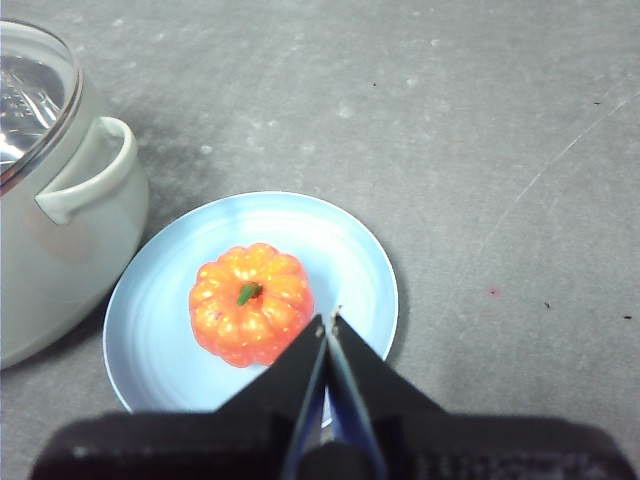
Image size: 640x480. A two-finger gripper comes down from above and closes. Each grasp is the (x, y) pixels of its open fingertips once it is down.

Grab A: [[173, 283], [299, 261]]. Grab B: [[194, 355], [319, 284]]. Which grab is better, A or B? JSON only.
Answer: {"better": "B", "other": "blocked"}

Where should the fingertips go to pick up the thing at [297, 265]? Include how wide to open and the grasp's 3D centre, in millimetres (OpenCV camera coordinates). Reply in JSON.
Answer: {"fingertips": [[186, 334], [316, 280]], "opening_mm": 90, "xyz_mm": [-49, 45, 295]}

